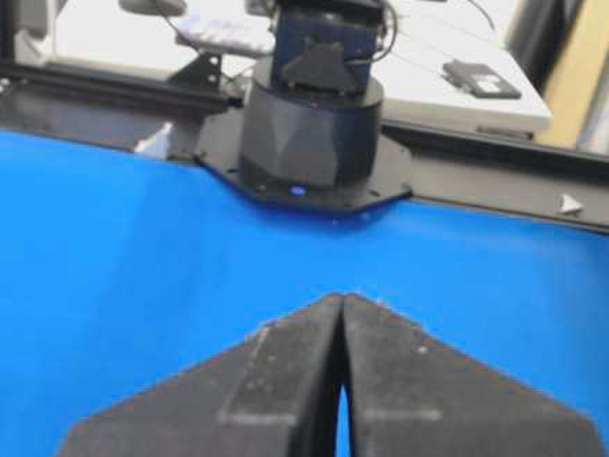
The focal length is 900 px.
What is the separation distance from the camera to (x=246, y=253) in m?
0.720

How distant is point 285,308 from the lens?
0.668 m

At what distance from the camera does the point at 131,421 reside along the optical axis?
90mm

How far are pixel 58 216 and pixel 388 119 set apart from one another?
1.272ft

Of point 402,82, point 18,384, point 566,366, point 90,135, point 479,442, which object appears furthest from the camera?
point 402,82

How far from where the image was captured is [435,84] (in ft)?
4.020

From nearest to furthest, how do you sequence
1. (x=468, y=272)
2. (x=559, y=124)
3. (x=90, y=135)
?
(x=468, y=272)
(x=90, y=135)
(x=559, y=124)

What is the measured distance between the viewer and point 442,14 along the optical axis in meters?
1.523

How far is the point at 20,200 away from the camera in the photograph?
726mm

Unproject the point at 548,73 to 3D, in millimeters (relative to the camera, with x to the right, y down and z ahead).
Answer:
(695, -440, 2544)

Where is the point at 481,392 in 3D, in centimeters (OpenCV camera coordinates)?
(1.9, 1.8, 9.7)

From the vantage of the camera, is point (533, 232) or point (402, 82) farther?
point (402, 82)

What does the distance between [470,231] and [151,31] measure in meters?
0.577

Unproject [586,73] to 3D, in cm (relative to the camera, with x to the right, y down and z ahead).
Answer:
(79.3, -43.6, 251.4)

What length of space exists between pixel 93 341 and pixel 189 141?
31.0 centimetres

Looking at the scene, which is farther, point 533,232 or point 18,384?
point 533,232

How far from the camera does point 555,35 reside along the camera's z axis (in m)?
2.495

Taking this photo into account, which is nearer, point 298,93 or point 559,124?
point 298,93

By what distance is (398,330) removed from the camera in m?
0.128

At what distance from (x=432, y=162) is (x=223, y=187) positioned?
9.07 inches

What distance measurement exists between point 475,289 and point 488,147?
10.33 inches

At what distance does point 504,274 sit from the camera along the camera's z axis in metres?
0.748

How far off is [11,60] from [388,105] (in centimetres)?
46.0
